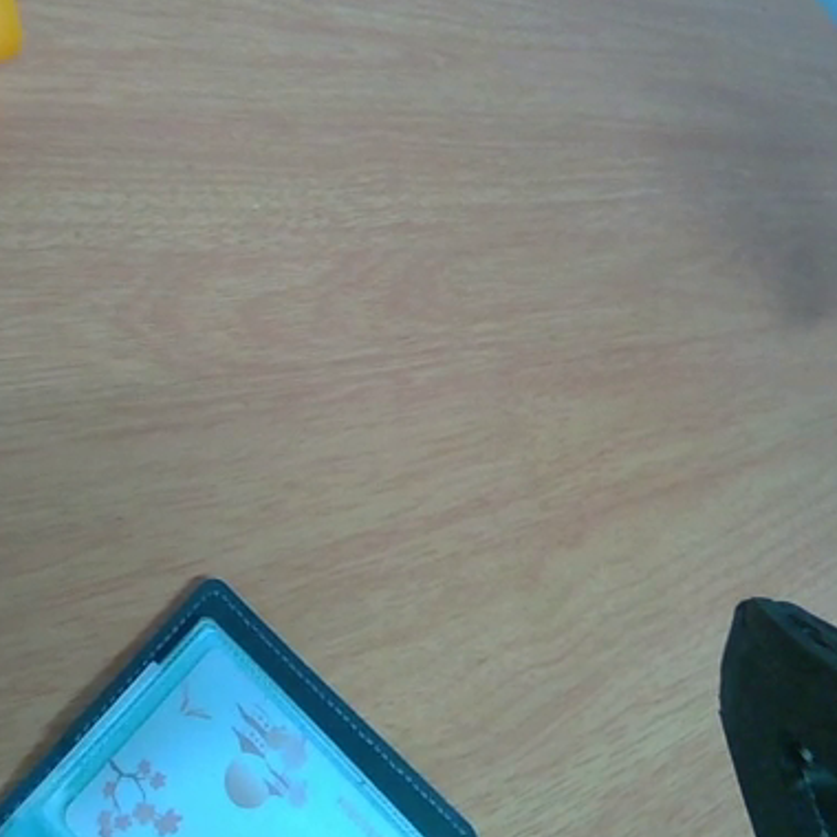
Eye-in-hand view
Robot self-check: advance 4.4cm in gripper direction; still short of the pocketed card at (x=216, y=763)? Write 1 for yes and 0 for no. 1
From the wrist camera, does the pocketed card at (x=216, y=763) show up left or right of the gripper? Left.
